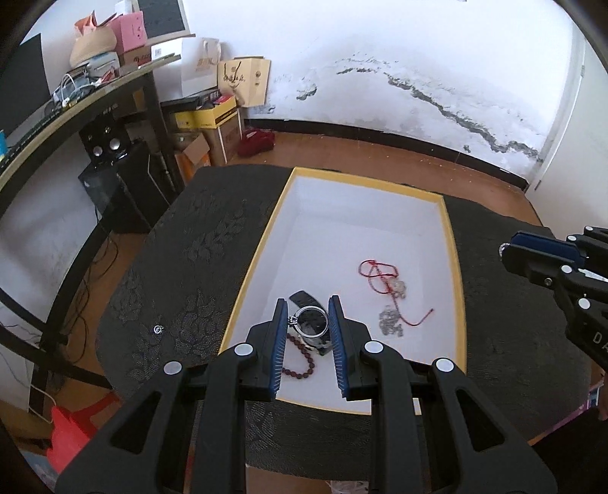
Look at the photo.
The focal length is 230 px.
(1) Please estimate how far the surface at 255,395 lies from the surface at 498,322. I need it in inches. Roughly is fine. Just the number.
Solution: 17
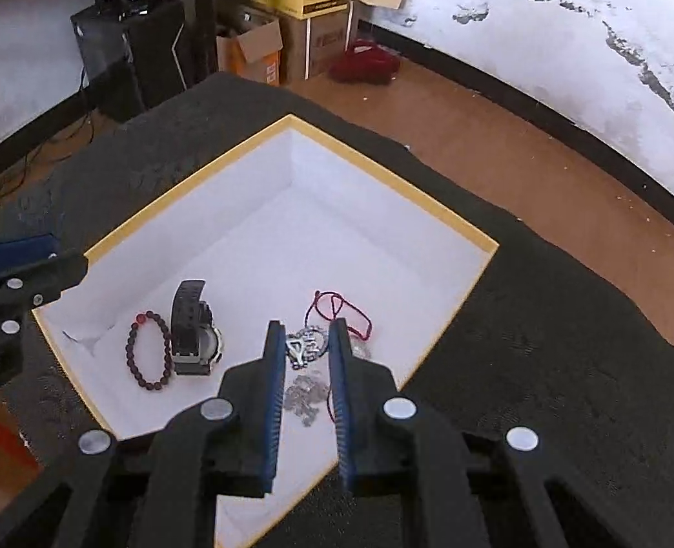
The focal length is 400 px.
(2) Please estimate how far the surface at 81,87 lies from the surface at 552,48. I need it in inches. Roughly is fine. Just the number.
Solution: 68
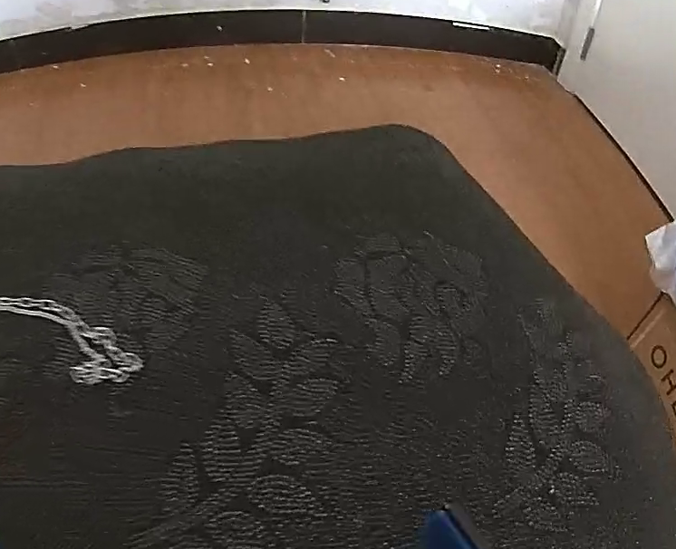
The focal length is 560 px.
(3) Please estimate how far the surface at 471,171 lies from the surface at 564,361. I need it in inches. Roughly is fine. Just the number.
Solution: 37
